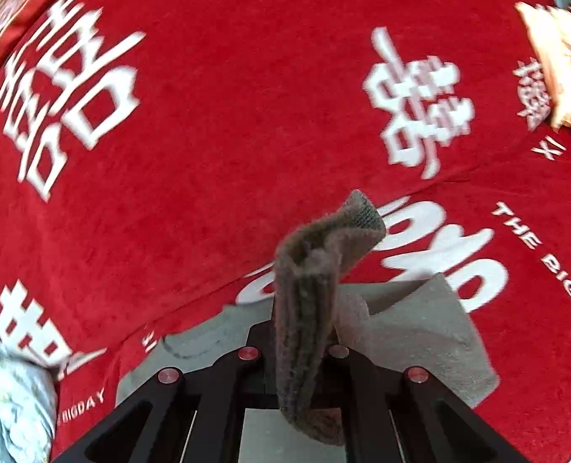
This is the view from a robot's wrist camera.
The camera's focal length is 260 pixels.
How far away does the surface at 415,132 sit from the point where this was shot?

I'd say 0.285 meters.

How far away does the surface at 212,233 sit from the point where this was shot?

I'd say 0.295 meters.

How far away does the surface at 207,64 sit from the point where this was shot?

I'd say 0.210 meters.

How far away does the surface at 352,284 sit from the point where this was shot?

I'd say 0.313 meters.

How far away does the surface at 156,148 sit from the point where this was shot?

I'd say 0.237 meters.

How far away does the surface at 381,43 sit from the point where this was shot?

I'd say 0.236 meters.

